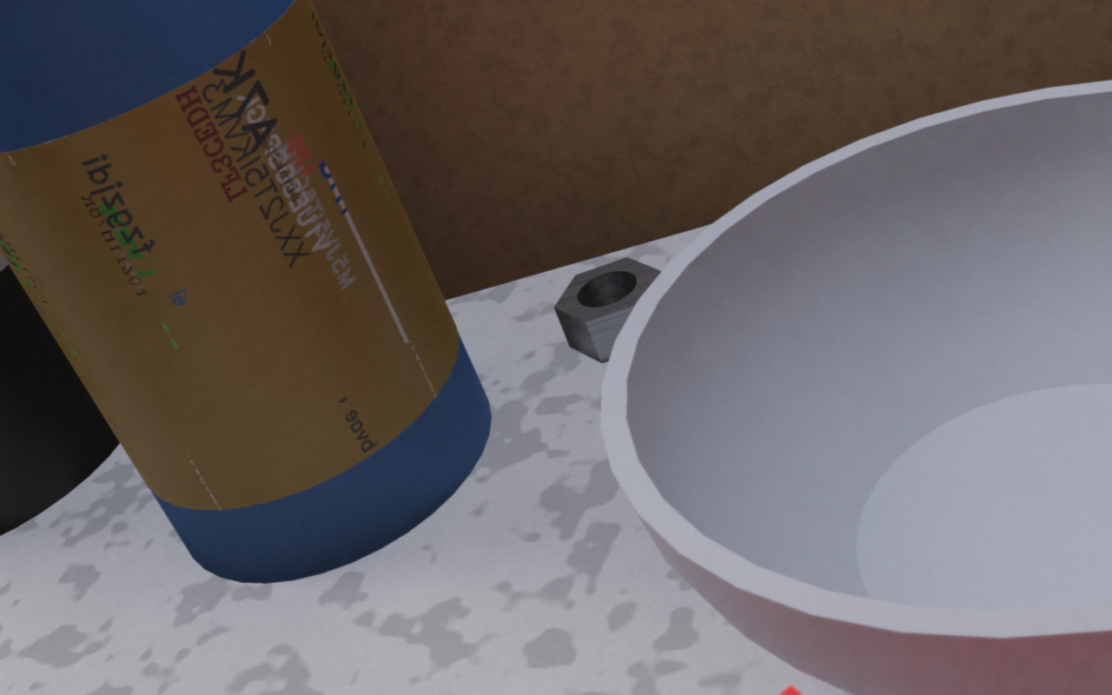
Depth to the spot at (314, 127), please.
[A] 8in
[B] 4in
[A]

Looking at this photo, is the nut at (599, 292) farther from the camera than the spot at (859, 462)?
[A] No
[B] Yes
[B]

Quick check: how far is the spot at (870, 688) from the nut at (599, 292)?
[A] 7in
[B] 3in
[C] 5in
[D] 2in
[C]

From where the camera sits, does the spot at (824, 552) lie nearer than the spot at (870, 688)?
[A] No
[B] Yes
[A]

